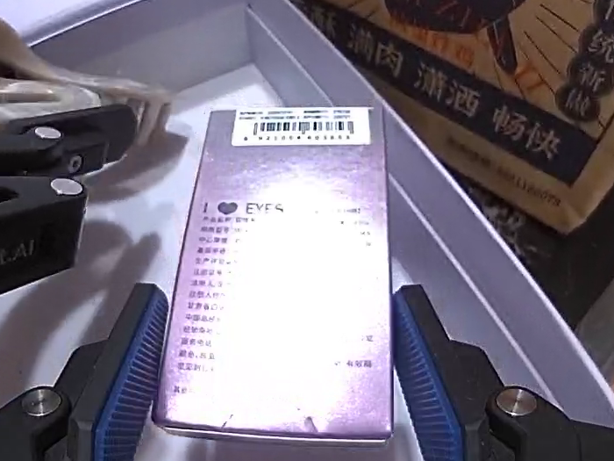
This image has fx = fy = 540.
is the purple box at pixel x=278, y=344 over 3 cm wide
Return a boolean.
True

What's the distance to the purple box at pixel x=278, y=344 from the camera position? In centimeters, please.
Around 10.9 cm.

